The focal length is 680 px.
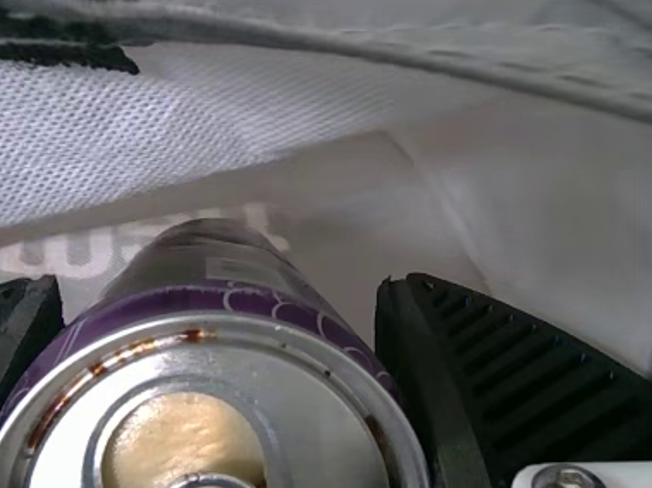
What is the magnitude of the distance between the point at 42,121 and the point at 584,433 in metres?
0.088

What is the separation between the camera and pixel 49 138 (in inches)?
4.14

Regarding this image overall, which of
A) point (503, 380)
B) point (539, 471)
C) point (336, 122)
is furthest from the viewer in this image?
point (336, 122)

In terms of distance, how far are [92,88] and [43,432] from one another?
2.02 inches

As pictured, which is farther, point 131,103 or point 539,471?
point 131,103

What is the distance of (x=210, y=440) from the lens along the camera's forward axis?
7.8 cm

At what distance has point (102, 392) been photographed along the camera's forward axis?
7.7 centimetres

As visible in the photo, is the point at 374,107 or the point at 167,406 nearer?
the point at 167,406

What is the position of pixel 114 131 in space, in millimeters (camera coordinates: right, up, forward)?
(-34, 18, 106)

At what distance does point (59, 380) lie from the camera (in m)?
0.076

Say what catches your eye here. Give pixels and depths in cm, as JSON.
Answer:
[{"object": "can", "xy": [202, 476], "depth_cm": 7.5}]

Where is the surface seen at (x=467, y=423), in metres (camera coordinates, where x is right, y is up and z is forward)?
(0.017, -0.021, 0.082)

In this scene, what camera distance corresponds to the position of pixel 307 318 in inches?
3.26

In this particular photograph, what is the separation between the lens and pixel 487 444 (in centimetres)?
7.9

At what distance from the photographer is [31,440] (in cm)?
7.6

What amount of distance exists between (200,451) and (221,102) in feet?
0.174

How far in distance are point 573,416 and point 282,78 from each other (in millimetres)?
60

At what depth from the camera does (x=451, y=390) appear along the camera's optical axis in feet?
0.286
